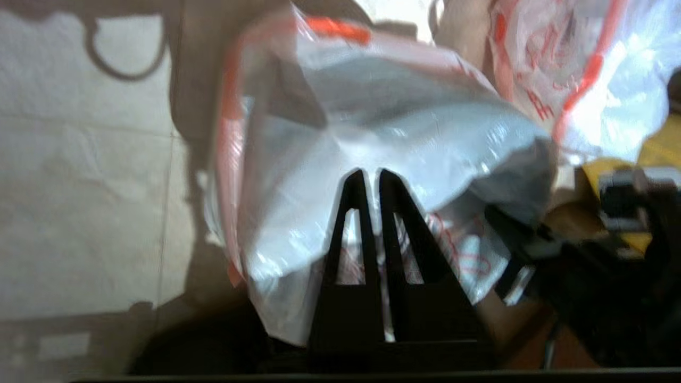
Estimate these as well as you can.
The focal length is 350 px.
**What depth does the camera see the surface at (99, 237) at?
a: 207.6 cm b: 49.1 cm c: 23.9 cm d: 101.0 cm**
b

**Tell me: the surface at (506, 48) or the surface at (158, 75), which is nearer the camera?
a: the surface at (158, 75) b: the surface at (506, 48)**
a

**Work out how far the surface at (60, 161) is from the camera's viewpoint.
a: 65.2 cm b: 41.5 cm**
b

